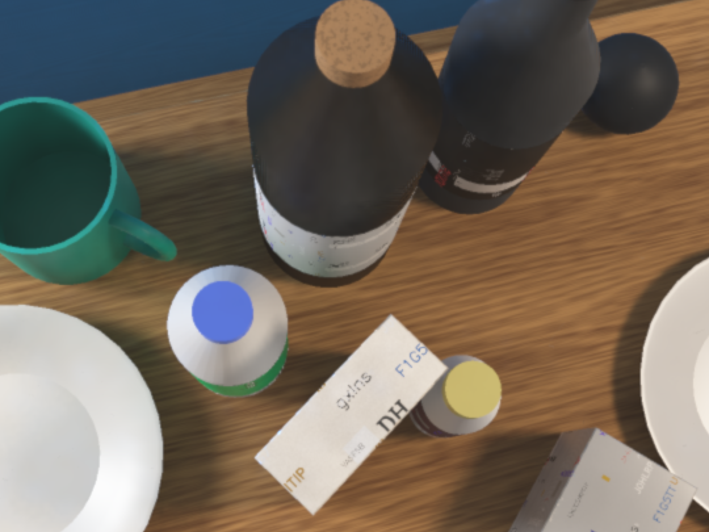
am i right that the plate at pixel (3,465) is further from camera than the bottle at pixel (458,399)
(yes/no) Yes
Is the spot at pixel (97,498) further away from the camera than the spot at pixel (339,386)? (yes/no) Yes
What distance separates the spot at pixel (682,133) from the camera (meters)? 0.733 m
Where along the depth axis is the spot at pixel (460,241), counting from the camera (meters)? 0.710 m
